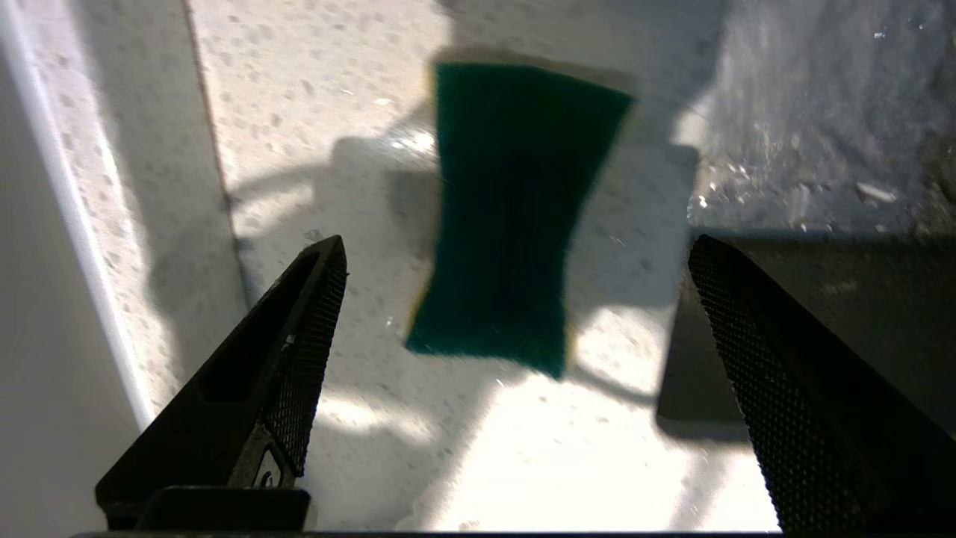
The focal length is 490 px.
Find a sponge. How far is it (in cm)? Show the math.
Position in the image: (486, 301)
Edge pixels: (482, 356), (536, 67)
Span in pixels = √((536 − 482)² + (356 − 67)²) = 294 px
Physical span ≈ 8.9 cm
Distance = focal length × physical span / span in pixels = 490 × 8.9 / 294 = 14.8 cm
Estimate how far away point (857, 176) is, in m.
0.347
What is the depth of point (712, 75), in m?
0.136
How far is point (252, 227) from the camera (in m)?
0.167
